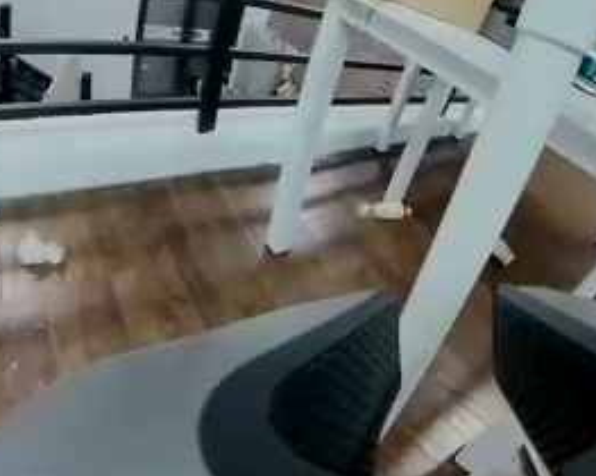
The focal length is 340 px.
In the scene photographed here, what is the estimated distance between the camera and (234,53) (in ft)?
3.43

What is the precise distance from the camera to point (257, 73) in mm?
6250

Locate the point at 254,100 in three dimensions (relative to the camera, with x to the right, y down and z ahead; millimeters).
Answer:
(-178, -484, 1238)

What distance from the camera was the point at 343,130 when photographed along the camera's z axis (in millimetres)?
1466

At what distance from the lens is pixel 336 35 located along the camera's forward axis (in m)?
0.61

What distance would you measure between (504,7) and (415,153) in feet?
2.22

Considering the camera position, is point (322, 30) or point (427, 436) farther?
point (427, 436)

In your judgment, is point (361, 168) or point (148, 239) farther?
point (361, 168)

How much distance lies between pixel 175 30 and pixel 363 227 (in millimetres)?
6419

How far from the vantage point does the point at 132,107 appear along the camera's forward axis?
1.04m

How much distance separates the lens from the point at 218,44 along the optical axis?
1.00m

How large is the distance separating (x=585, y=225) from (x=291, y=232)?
5.381 ft

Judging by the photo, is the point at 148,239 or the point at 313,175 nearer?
the point at 148,239

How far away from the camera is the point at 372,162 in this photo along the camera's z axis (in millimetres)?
1540

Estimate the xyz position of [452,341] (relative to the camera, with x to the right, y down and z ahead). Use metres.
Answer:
(0.418, 0.321, 0.954)

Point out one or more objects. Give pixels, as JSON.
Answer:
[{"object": "white handle", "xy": [556, 44]}]

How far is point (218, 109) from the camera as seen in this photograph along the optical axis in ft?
3.89

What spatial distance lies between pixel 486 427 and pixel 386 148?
1234 mm
